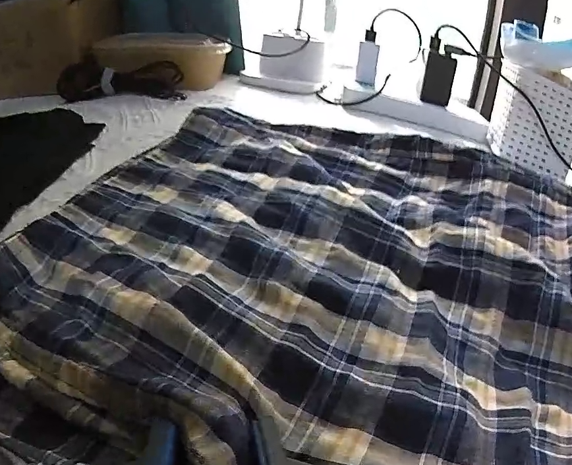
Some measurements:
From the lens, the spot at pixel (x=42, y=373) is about 111 mm away.
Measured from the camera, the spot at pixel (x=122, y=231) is 181 mm away.
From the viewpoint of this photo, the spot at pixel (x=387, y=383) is 124 mm away.
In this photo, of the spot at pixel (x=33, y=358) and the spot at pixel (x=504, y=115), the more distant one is the spot at pixel (x=504, y=115).
